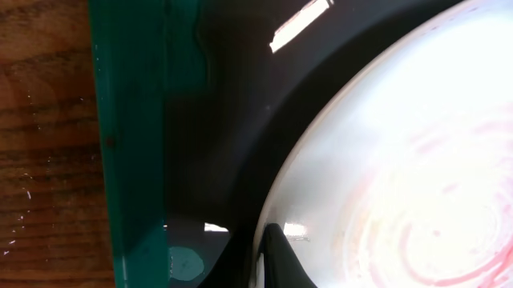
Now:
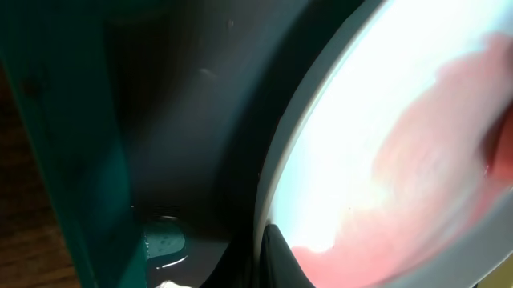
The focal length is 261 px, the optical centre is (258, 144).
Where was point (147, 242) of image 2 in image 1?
[171, 262]
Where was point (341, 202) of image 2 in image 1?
[353, 261]
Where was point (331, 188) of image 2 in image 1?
[342, 245]
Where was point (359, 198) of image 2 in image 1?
[373, 260]
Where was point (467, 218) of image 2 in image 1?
out of view
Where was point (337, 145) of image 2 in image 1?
[348, 205]
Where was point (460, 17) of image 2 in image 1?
[479, 98]
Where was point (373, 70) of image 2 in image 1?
[384, 140]
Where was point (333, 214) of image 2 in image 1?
[344, 272]
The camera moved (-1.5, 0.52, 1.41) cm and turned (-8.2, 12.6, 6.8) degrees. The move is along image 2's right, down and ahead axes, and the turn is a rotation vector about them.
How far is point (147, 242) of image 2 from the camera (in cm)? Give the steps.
Match in image 1: (171, 262)
Lens distortion: small
Without the rotation = (171, 262) rotated by (8.2, -12.6, -6.8) degrees = (122, 241)
Disparity in x = 122 - 147 = -25 px
Pixels from centre = 122 - 258 = -136 px
Depth = (focal length * move right - pixels from centre * move ahead) / disparity = (261 * (-1.5) - (-136) * 1.41) / (-25) = (-391.5 - (-191.76)) / (-25) = -199.74 / (-25) = 8.0 cm
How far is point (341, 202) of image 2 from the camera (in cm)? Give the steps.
Match in image 1: (353, 261)
Lens distortion: small
Without the rotation = (353, 261) rotated by (8.2, -12.6, -6.8) degrees = (299, 206)
Disparity in x = 299 - 341 = -42 px
Pixels from centre = 299 - 258 = 41 px
Depth = (focal length * move right - pixels from centre * move ahead) / disparity = (261 * (-1.5) - 41 * 1.41) / (-42) = (-391.5 - 57.81) / (-42) = -449.31 / (-42) = 10.7 cm
